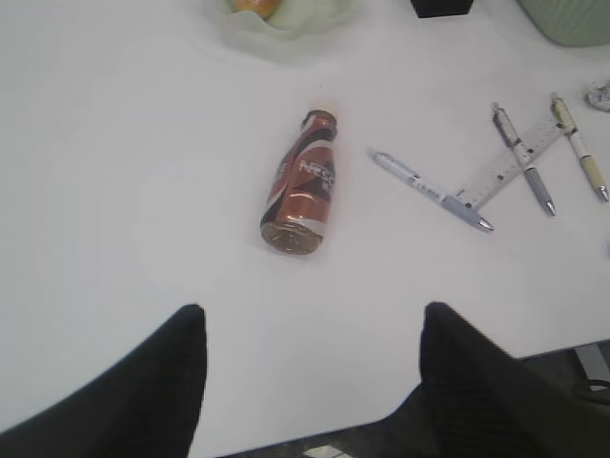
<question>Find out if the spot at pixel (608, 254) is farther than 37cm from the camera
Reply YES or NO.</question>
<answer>YES</answer>
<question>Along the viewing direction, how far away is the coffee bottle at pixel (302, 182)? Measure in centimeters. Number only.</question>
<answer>41.6</answer>
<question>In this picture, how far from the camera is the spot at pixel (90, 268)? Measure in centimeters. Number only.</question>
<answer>42.3</answer>
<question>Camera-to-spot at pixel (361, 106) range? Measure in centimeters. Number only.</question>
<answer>53.8</answer>
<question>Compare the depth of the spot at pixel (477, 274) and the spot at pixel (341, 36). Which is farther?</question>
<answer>spot at pixel (341, 36)</answer>
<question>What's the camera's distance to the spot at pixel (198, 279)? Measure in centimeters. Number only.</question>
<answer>42.7</answer>
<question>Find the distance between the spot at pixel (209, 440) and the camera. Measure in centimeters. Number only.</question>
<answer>36.7</answer>
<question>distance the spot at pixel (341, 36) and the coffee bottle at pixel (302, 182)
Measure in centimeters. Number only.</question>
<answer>26.4</answer>
